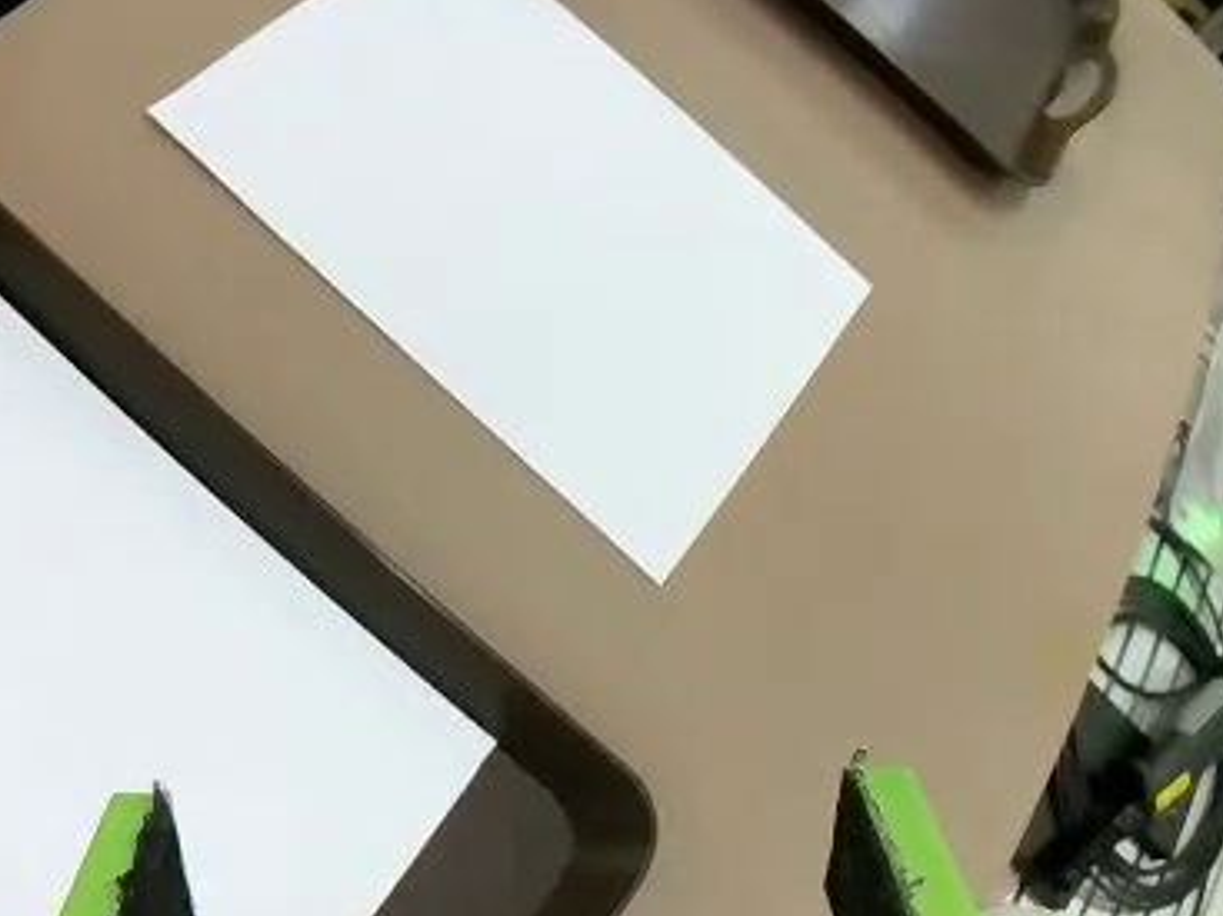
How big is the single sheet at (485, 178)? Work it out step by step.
True size ≈ 29.6 cm
Edges: (298, 7), (767, 437)
Size in the image = sqrt((767 - 298)^2 + (437 - 7)^2) = 636 px
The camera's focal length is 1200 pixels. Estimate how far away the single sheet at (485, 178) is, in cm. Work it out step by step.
Distance = focal length * true size / size in the image = 1200 * 29.6 / 636 = 55.8 cm
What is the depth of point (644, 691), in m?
0.48
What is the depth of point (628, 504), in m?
0.50
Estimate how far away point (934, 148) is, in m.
0.65
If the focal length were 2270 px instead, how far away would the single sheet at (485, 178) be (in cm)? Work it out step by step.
Distance = focal length * true size / size in the image = 2270 * 29.6 / 636 = 105.6 cm
